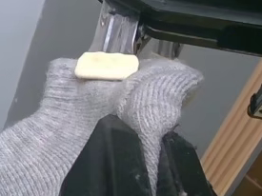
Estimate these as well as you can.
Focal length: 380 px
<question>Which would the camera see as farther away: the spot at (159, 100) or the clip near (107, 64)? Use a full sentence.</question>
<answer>Ranking the spot at (159, 100) and the clip near (107, 64) by depth, the farther comes out as the clip near (107, 64).</answer>
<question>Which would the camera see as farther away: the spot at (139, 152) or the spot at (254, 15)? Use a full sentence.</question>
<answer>Ranking the spot at (139, 152) and the spot at (254, 15) by depth, the farther comes out as the spot at (254, 15).</answer>
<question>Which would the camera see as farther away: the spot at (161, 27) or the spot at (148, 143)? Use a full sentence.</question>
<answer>Ranking the spot at (161, 27) and the spot at (148, 143) by depth, the farther comes out as the spot at (161, 27).</answer>
